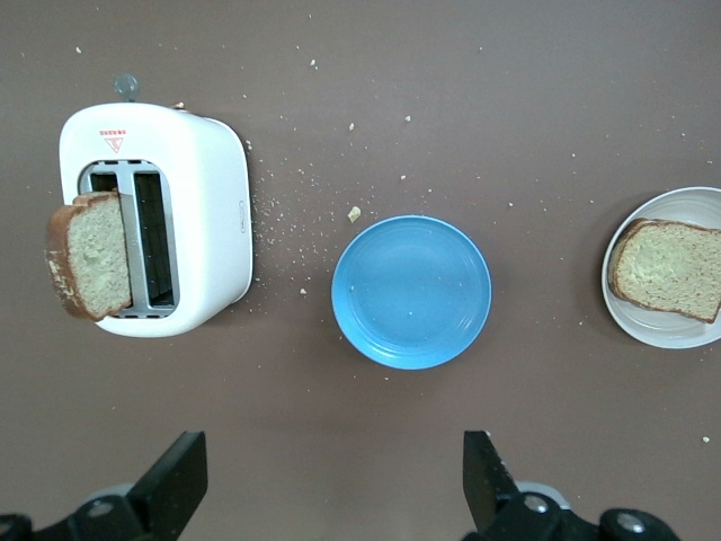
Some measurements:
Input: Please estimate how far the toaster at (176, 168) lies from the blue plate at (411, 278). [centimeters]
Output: Best guess: 30.1 cm.
